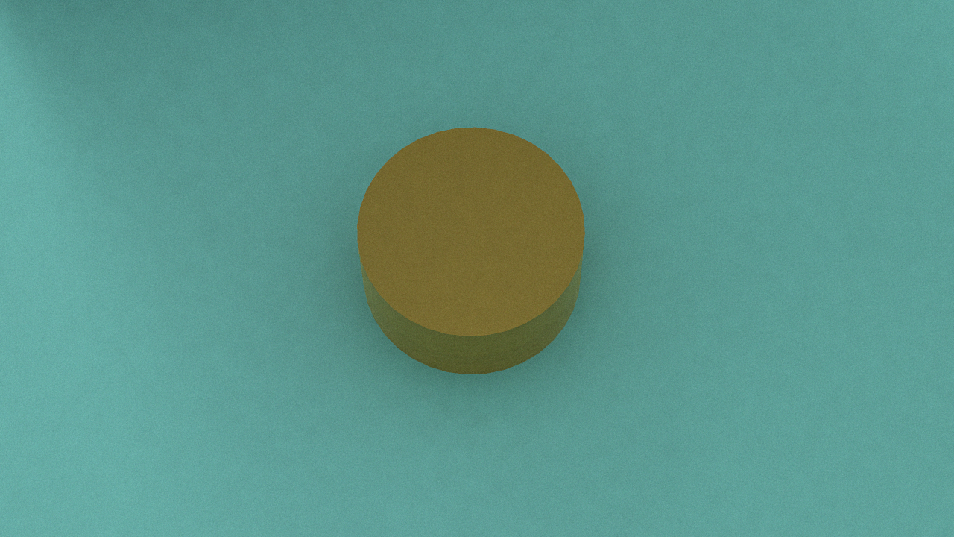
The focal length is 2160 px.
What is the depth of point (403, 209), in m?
0.412
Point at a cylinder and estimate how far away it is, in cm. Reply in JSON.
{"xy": [471, 250], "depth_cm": 40.8}
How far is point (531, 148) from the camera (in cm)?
41.6
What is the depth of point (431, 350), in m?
0.413
